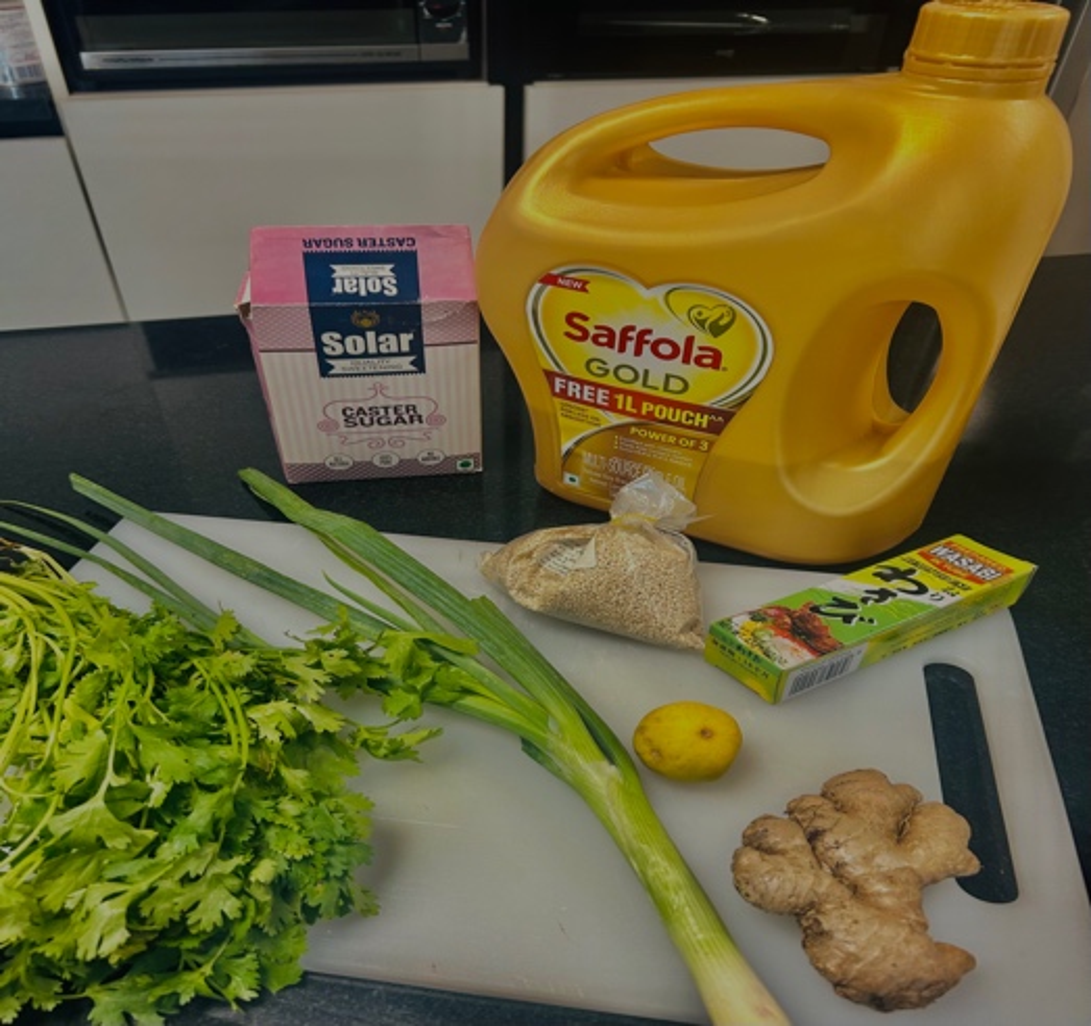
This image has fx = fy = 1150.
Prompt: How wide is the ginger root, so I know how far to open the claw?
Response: approx. 7.3 cm

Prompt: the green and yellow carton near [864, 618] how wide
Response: approx. 4.0 cm

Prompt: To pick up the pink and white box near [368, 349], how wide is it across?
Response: approx. 11.4 cm

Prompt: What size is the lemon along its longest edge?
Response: approx. 4.5 cm

